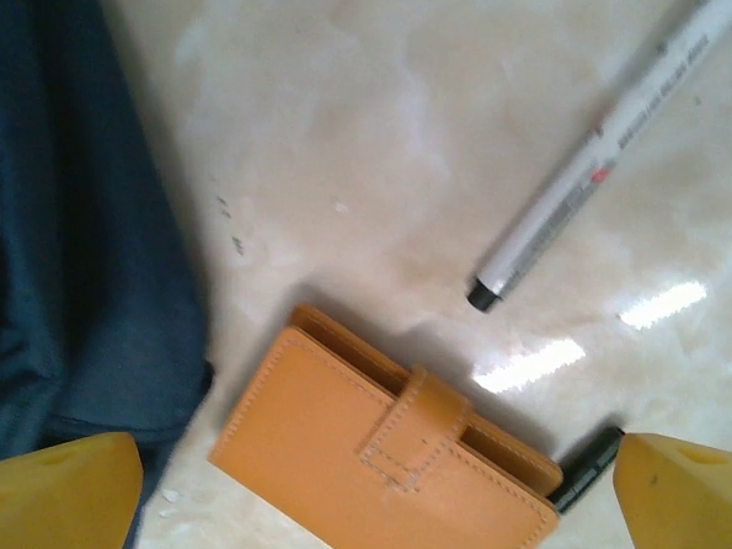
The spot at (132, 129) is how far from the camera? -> 159 millimetres
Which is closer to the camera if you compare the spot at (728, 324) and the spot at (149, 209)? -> The spot at (728, 324)
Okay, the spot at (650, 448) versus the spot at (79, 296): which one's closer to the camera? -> The spot at (650, 448)
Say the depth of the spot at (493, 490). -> 149 millimetres
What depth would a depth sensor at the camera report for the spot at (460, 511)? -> 154 millimetres
